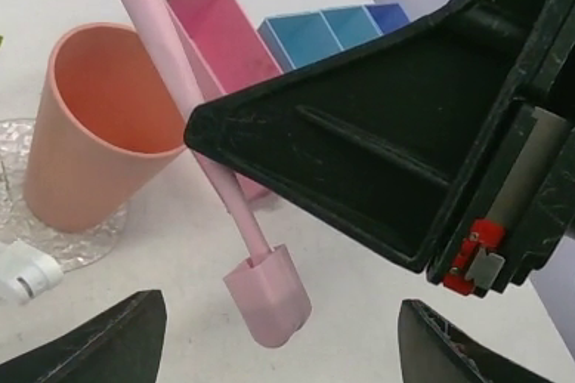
> Estimate the distance between the fingertips and the pink toothbrush. Answer in a sentence.
That's about 3.4 centimeters.
